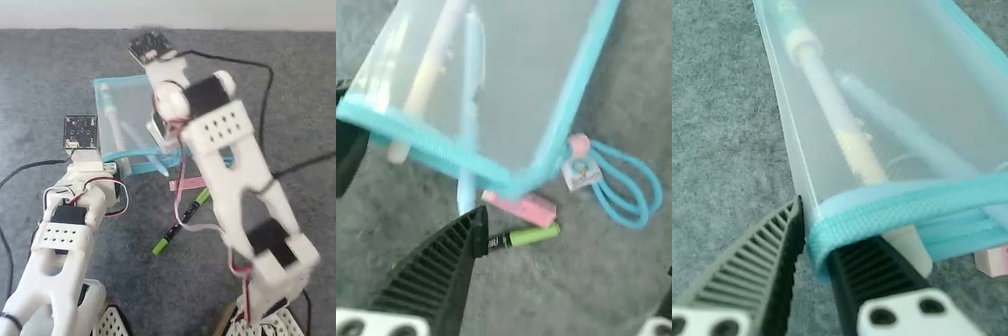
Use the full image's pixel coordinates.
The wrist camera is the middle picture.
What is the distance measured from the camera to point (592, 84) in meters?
0.25

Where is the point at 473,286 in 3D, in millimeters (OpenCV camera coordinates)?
(-26, 102, 276)

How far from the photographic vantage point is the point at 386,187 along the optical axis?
0.860 ft

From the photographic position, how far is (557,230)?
26.4 centimetres

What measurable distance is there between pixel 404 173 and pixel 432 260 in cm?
17.2

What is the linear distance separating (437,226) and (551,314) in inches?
4.95

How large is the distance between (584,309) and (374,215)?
19.6 centimetres

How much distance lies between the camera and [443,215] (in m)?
0.27

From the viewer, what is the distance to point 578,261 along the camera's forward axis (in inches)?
10.73

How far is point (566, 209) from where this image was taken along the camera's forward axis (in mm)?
266

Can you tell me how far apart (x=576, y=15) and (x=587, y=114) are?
0.239ft

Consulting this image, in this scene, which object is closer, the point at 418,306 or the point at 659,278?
the point at 418,306

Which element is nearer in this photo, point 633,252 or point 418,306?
point 418,306

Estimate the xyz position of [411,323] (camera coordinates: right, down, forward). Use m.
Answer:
(-0.021, 0.036, 0.074)

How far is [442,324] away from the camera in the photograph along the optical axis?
8.0 cm

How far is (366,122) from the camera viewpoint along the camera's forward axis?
0.16 metres
